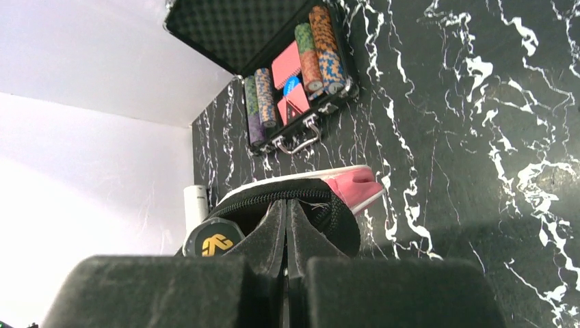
lens-to-surface at (243, 39) distance:
660 mm
farther of the surface at (498, 85) and the surface at (48, 197):
the surface at (48, 197)
straight-line distance the surface at (83, 196) to the surface at (48, 197):
76 mm
